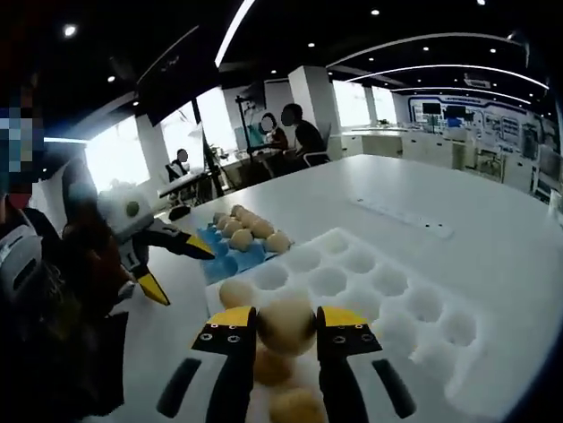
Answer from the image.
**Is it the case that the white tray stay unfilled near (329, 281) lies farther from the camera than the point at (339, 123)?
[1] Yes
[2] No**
2

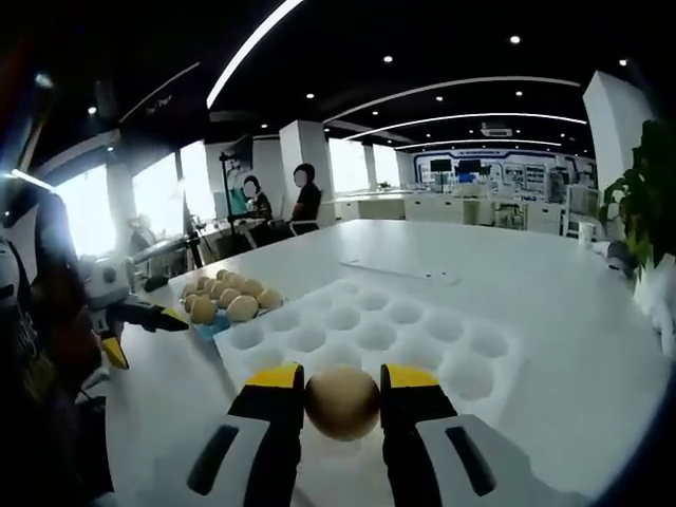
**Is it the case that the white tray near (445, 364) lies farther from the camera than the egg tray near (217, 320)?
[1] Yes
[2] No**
2

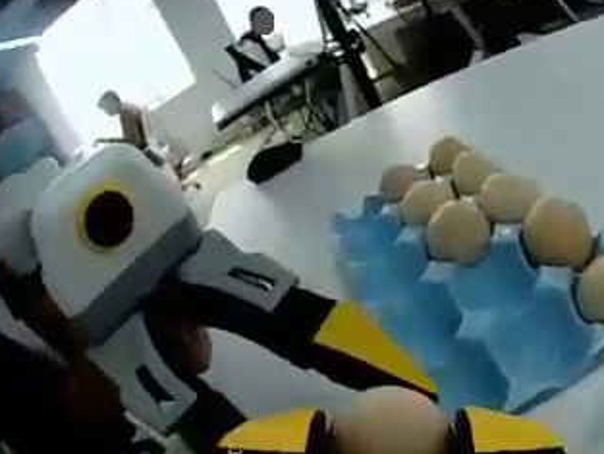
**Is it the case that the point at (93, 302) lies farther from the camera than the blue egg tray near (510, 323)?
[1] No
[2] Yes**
1

